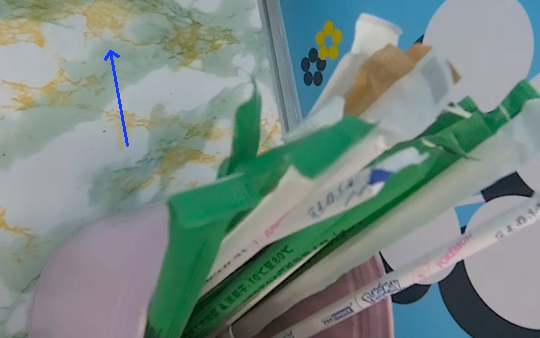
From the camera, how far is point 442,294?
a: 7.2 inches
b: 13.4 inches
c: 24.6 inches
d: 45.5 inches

b

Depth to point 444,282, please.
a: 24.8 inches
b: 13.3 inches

b

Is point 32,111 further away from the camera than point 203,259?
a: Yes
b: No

a

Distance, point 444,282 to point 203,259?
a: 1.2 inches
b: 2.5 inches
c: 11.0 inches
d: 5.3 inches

c

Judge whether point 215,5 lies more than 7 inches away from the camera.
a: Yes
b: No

a

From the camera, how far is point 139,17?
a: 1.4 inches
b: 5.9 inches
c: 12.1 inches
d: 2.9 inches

c

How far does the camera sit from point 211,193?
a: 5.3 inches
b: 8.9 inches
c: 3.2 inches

c

